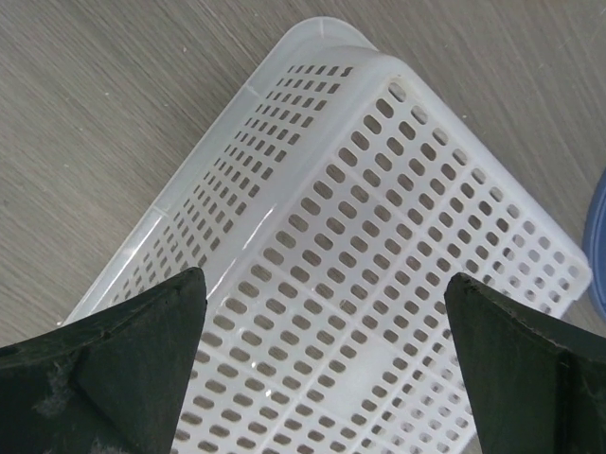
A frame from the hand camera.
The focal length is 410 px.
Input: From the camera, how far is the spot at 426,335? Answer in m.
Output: Maybe 0.219m.
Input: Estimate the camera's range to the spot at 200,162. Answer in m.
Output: About 0.270m from the camera.
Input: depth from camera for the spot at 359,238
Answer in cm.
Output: 20.0cm, roughly.
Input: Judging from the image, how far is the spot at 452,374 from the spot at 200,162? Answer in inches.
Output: Approximately 7.9in.
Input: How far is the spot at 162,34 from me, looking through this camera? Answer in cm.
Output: Looks like 25.2cm.
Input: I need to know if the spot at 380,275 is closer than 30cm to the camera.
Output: Yes
